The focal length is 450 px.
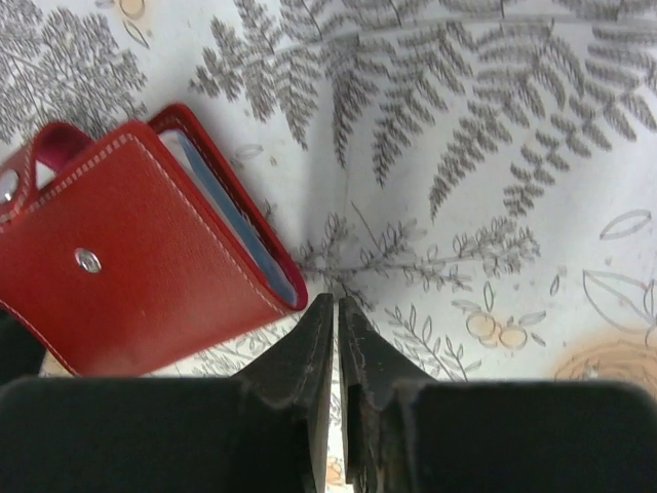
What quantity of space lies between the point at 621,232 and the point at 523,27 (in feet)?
0.196

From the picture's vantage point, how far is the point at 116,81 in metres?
0.143

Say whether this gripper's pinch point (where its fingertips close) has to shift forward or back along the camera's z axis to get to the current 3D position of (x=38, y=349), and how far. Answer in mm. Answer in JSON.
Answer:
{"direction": "forward", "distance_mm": 34}

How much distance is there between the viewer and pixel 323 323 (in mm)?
118

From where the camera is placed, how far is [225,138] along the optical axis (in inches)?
5.52

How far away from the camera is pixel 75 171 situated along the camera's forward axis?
0.402 feet

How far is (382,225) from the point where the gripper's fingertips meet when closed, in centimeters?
3.3

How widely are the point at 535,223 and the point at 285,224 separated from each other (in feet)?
0.247

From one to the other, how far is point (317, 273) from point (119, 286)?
0.210 feet

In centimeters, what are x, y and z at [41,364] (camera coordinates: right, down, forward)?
(-12.0, 4.9, 18.6)

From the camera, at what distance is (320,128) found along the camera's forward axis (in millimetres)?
130

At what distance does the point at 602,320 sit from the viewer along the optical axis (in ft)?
0.420

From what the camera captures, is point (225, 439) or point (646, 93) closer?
point (225, 439)

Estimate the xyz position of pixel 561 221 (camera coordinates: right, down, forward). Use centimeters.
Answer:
(6.4, -0.7, 12.0)

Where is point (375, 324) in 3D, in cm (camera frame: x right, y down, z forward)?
(1.6, 2.7, 15.1)

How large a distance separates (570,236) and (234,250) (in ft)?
0.309

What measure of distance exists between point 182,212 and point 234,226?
0.016 metres

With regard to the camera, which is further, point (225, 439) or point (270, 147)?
point (270, 147)

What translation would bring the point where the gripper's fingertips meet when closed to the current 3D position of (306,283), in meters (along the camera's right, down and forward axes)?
(-0.010, -0.007, 0.004)

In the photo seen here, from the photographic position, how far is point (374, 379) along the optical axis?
0.079 metres

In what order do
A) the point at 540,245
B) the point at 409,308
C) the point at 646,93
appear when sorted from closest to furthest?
the point at 646,93 → the point at 540,245 → the point at 409,308

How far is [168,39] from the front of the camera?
0.133m

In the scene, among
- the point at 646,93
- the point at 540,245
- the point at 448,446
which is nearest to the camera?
the point at 448,446

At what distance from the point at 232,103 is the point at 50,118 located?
0.236 feet

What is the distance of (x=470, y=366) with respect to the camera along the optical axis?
0.483 ft

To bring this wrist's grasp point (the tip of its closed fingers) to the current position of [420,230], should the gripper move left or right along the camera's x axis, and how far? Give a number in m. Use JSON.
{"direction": "right", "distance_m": 0.025}

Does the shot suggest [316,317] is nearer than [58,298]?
Yes
